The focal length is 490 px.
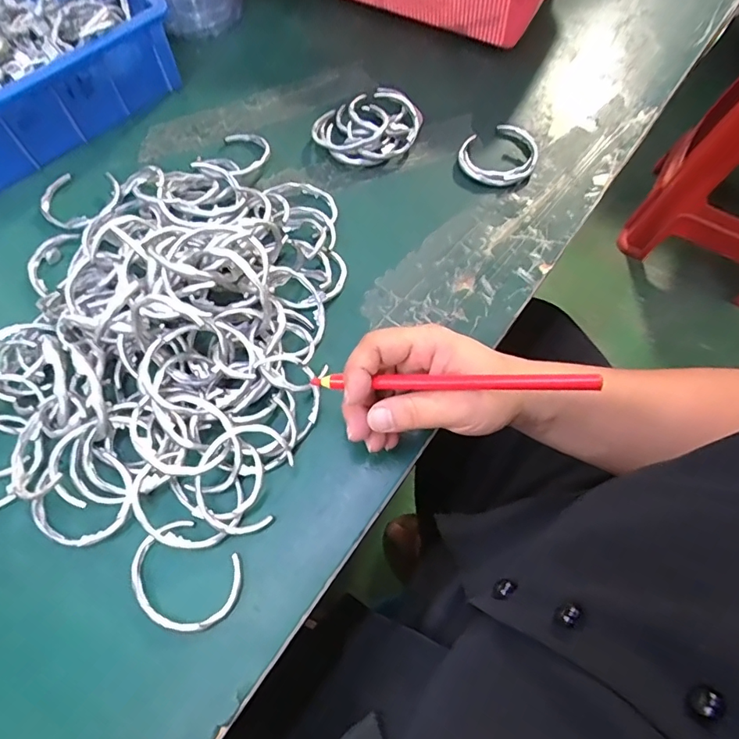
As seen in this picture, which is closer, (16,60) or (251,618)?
(251,618)

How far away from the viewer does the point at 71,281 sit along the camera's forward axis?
0.346 m

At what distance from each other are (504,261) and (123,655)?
14.64 inches

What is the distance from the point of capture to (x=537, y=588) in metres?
0.221

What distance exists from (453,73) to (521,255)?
22.2 centimetres

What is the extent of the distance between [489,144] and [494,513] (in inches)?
12.69

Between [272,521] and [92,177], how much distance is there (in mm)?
337

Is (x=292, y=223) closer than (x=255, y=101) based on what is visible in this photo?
Yes

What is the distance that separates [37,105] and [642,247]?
1419mm

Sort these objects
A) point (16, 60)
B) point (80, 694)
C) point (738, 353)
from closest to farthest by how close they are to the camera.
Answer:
point (80, 694) → point (16, 60) → point (738, 353)

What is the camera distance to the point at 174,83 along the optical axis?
461 millimetres

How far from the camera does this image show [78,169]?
0.428 metres

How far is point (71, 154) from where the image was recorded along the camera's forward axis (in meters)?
0.435

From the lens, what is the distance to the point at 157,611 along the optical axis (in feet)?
0.954

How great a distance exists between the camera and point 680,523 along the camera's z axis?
0.694 ft

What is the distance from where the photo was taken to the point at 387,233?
407mm

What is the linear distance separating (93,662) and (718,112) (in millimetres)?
2281

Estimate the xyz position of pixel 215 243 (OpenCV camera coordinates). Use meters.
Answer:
(-0.100, -0.082, 0.319)

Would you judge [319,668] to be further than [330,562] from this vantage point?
Yes

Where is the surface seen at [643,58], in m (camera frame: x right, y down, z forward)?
(0.289, -0.328, 0.518)

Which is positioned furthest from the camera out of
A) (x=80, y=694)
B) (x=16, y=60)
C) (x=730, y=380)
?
(x=16, y=60)

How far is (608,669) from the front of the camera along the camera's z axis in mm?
173

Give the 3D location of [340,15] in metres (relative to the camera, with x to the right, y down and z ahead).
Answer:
(-0.030, -0.367, 0.509)
